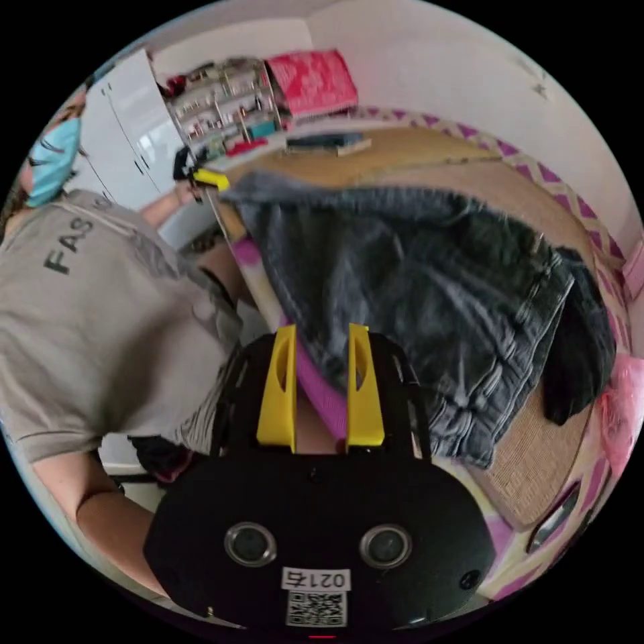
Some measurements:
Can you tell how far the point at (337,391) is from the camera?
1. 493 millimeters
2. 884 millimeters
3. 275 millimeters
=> 3
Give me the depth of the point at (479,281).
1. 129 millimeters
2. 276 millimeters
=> 2
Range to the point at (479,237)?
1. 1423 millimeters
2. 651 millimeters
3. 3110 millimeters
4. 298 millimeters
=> 4
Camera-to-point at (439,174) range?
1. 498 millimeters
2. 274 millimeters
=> 1
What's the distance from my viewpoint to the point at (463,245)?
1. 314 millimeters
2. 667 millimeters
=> 1
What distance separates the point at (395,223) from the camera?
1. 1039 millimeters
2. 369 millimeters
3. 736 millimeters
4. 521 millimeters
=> 2
